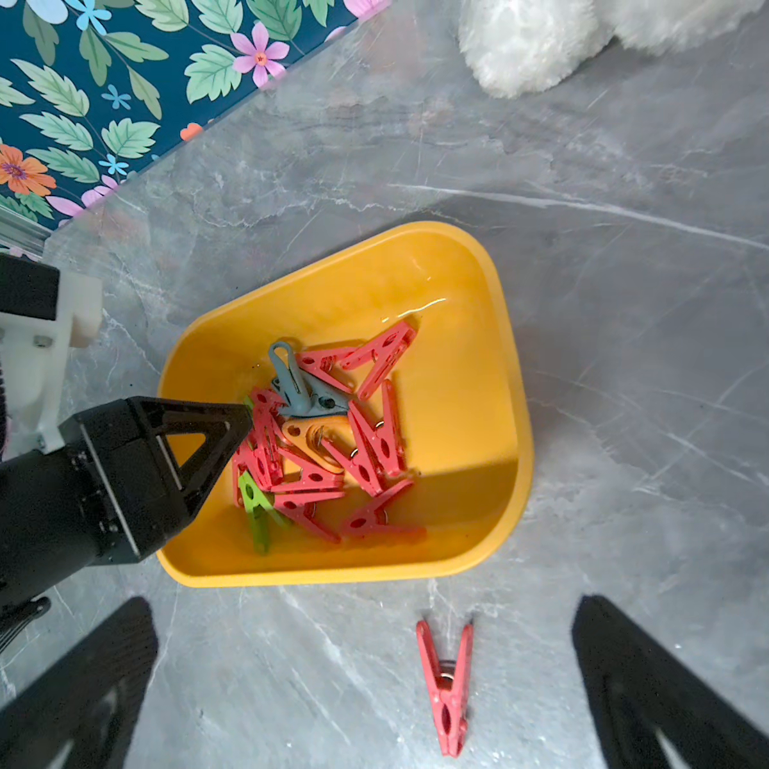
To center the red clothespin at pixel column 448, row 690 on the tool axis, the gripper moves 5 centimeters to the right and 14 centimeters down.
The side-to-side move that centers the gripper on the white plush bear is 9 centimeters to the right.
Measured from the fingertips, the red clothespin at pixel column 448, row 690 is 17 centimeters away.
